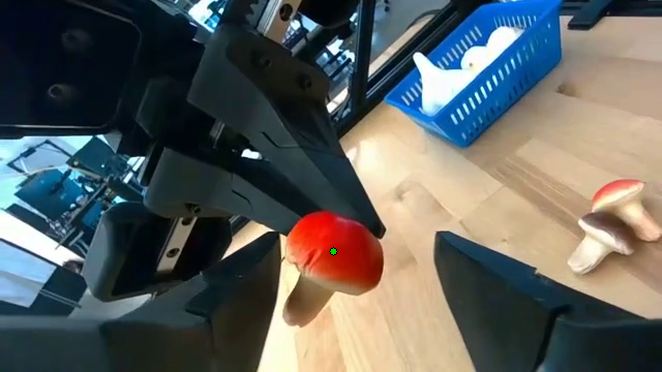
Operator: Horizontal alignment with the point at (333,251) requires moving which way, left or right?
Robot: left
